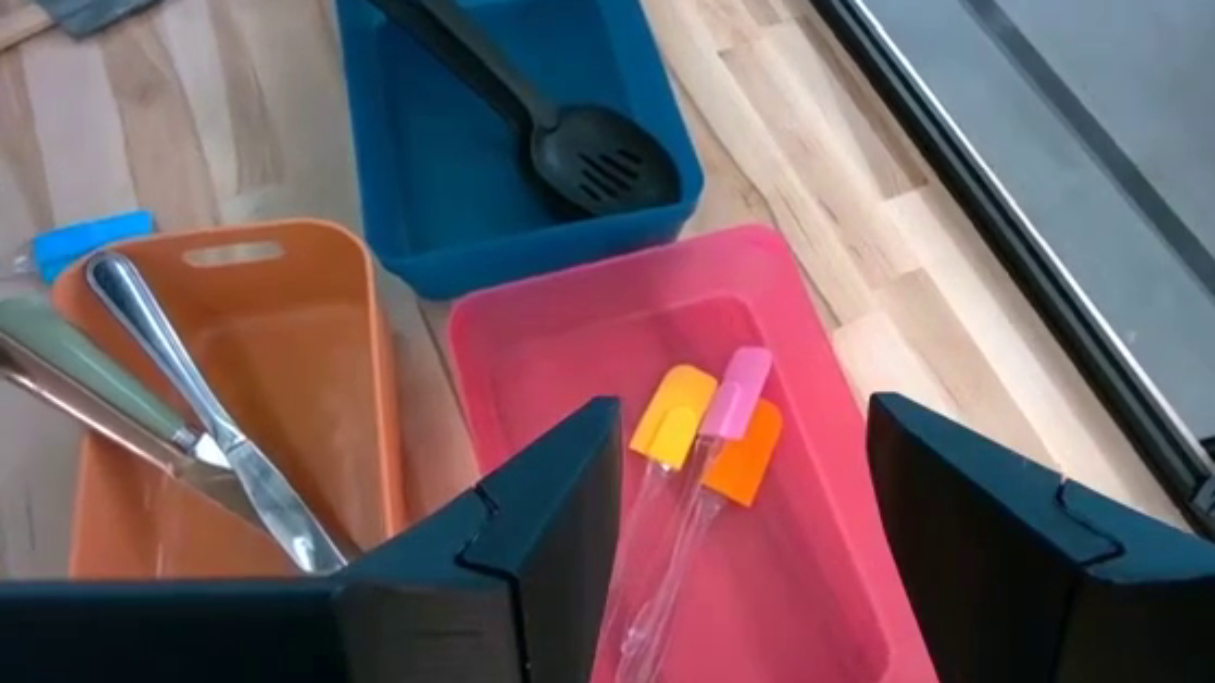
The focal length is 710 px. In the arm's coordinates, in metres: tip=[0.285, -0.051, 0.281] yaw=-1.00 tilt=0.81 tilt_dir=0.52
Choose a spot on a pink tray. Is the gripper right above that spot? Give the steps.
Pink tray: at (827, 490)
Going straight down, the gripper lands at: (679, 586)
Gap right in the image: about 0.083 m
Gap up in the image: about 0.052 m
Image right, in the arm's axes = (cos(yaw), sin(yaw)) = (cos(-1.00), sin(-1.00)) = (0.540, -0.841)
Image up, in the arm's axes = (-sin(yaw), cos(yaw)) = (0.841, 0.540)
Move = gap right * image right + gap up * image up = 0.083 * (0.540, -0.841) + 0.052 * (0.841, 0.540) = (0.089, -0.042) m
Target = tip + move = (0.285, -0.051) + (0.089, -0.042) = (0.374, -0.093) m
Distance to move = sqrt(0.089^2 + (-0.042)^2) = 0.098 m
Lined up (within 0.02 m)? 0.098 >= 0.02, so no
